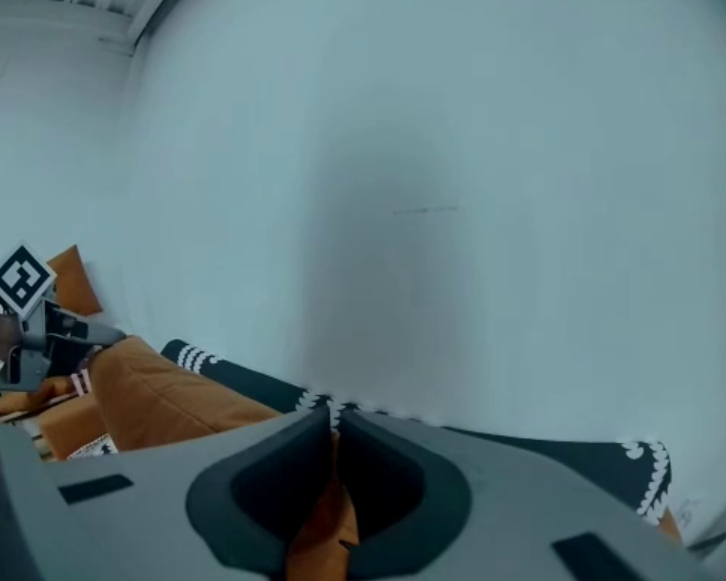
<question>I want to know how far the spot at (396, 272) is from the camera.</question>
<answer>381 millimeters</answer>
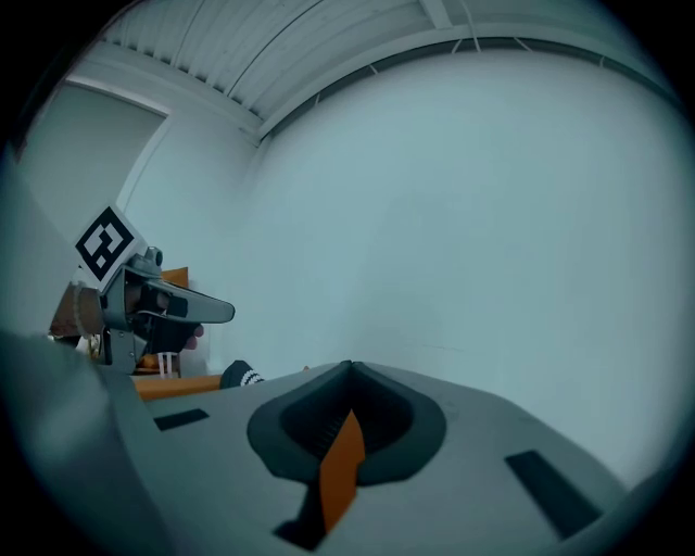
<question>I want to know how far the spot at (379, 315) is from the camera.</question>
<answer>463 millimeters</answer>
